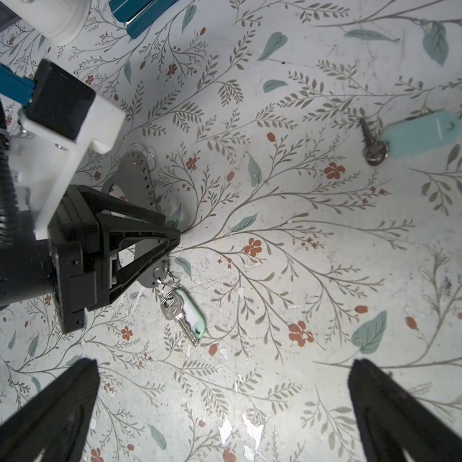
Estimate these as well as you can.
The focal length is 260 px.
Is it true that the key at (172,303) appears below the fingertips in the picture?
no
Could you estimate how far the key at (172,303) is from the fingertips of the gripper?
17.4 centimeters
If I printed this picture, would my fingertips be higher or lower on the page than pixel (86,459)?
higher
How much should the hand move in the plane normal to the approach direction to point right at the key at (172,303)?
left by 4.9 centimeters / down by 9.5 centimeters
